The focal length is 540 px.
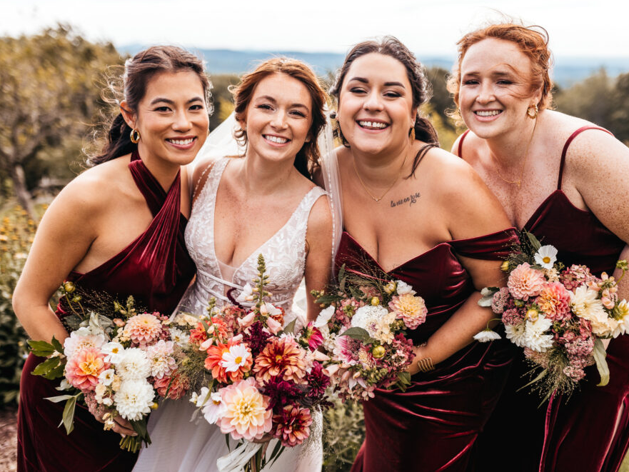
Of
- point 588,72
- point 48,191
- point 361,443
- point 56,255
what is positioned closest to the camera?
point 56,255

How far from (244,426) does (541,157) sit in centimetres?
204

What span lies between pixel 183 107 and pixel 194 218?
63 cm

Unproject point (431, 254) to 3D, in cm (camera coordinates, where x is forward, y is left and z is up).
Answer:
(284, -62, -10)

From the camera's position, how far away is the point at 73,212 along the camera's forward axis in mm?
2752

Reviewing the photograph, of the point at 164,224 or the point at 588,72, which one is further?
the point at 588,72

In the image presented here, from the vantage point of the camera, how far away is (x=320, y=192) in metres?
3.09

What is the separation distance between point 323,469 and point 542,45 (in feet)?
10.2

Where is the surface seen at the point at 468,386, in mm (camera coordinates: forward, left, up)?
(2977, -854, -838)

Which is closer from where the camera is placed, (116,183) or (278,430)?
(278,430)

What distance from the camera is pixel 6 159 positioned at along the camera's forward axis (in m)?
12.3

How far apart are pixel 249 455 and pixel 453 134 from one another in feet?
37.1

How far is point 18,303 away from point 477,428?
259 cm

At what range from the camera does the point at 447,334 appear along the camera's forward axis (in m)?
2.89

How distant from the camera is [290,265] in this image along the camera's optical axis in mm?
2990

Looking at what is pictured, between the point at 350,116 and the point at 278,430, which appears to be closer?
the point at 278,430

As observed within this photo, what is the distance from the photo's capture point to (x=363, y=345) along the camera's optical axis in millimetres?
2590

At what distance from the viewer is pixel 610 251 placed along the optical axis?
111 inches

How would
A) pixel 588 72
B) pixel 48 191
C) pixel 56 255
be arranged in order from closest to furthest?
pixel 56 255
pixel 48 191
pixel 588 72

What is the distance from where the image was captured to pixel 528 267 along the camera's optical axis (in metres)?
2.64

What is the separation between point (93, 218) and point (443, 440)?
2.23 meters

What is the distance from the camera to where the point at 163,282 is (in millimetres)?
2959

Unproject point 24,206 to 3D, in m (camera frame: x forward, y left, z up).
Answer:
(12.52, 6.62, 0.67)
